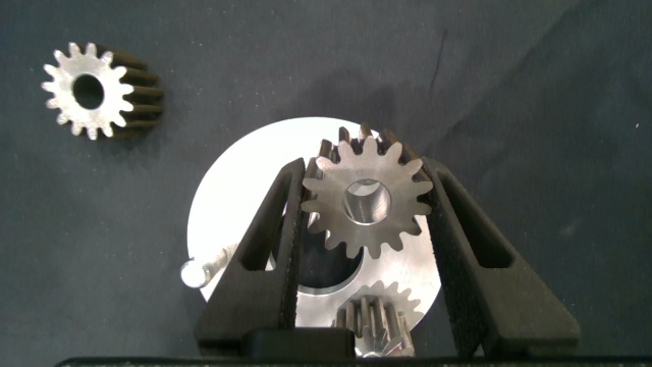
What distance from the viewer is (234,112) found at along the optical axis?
16.9 centimetres

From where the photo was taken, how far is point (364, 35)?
158mm

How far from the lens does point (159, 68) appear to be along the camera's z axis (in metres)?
0.167

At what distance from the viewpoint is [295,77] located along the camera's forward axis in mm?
164

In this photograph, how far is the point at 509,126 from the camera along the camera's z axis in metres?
0.162

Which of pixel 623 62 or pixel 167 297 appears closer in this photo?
pixel 623 62

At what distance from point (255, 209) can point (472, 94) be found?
12.3cm

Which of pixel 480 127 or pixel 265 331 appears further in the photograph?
pixel 480 127

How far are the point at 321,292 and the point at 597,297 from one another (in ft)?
0.486

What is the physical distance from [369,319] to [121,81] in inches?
6.33

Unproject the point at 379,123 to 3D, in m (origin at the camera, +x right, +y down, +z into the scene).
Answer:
(0.024, -0.030, 0.165)

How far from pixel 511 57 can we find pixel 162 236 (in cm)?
20.4

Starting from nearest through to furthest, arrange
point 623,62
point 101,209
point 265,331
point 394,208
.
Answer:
point 265,331, point 394,208, point 623,62, point 101,209

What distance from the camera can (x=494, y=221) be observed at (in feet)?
0.562

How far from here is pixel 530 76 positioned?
157 mm

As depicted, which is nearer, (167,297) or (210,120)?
(210,120)

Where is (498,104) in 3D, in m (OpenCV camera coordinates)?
(0.082, -0.039, 0.160)

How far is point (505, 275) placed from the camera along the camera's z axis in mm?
73

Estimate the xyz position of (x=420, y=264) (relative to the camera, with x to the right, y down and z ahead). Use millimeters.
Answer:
(47, 42, 172)

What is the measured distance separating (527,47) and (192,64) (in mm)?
163

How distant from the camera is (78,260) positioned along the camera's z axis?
0.192 meters

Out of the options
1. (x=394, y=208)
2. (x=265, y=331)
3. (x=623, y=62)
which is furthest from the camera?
(x=623, y=62)

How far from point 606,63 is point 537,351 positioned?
0.156 m
